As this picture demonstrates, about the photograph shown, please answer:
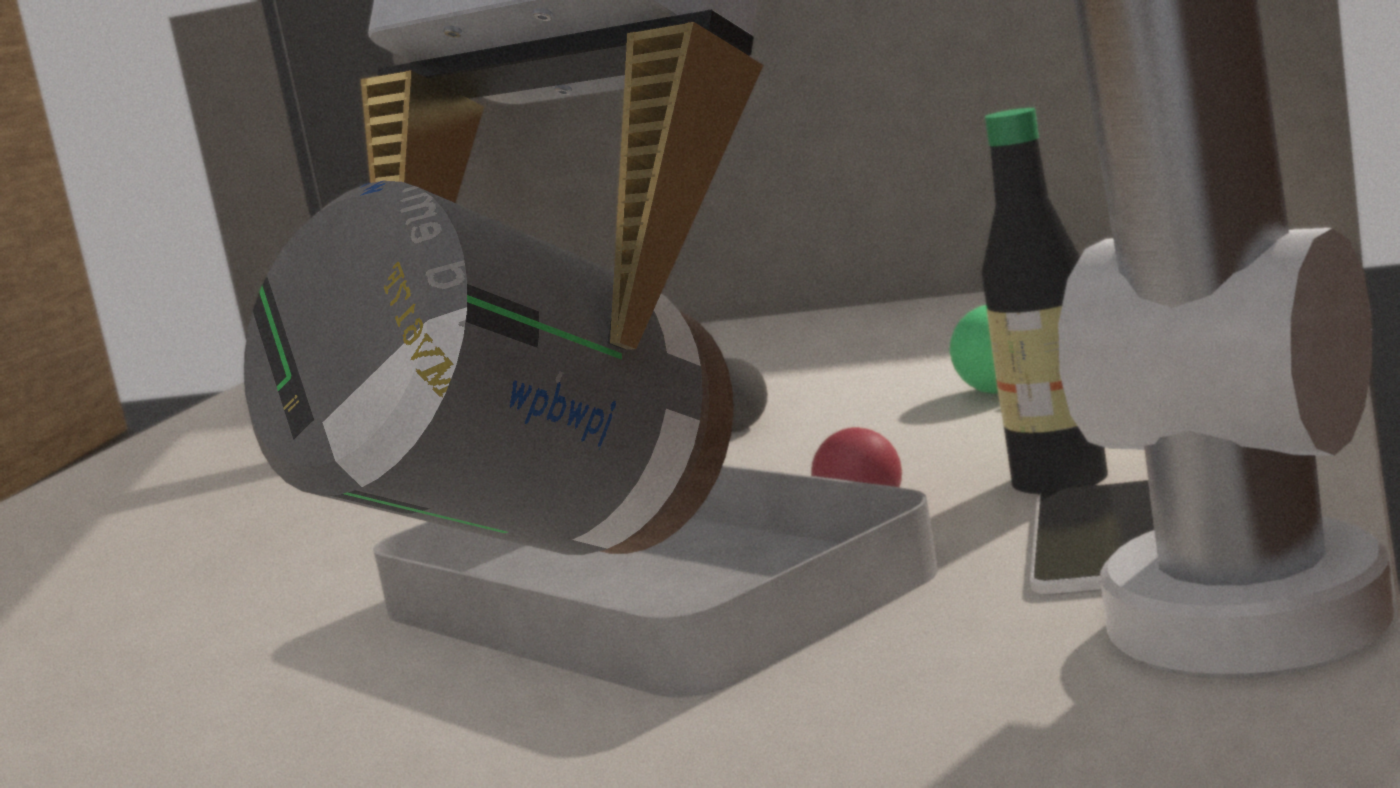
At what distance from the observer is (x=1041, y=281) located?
42.44 inches

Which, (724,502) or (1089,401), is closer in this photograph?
(1089,401)

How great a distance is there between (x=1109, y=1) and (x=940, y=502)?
436 mm

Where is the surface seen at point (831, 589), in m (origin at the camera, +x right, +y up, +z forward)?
(0.069, -0.102, 0.949)

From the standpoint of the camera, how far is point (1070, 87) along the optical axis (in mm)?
1667

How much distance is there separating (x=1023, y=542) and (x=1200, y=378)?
26.3 cm

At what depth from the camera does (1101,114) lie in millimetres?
795

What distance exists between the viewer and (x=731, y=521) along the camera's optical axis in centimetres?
115.2

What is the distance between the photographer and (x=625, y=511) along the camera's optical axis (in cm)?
47.8

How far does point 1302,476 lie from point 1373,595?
6.1cm

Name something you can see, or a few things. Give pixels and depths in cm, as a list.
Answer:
- phone [1085,533]: 100.6 cm
- bottle [1031,315]: 108.3 cm

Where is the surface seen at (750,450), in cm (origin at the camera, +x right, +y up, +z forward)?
(3.7, -4.2, 133.2)

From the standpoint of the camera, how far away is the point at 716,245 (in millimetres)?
1813

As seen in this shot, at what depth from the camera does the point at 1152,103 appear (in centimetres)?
77.0

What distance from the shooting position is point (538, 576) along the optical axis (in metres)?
1.121

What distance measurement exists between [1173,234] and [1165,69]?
7.2 cm

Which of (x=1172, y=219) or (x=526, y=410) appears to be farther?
(x=1172, y=219)

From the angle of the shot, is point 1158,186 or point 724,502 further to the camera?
point 724,502
